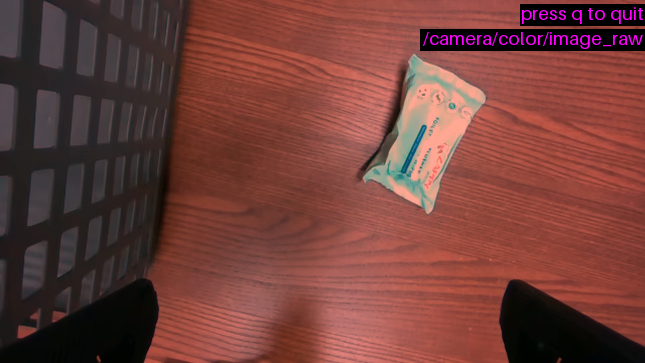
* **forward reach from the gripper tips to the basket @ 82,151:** 95mm
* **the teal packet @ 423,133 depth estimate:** 304mm
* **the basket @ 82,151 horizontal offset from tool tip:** Left 132mm
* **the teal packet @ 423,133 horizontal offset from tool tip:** Right 93mm
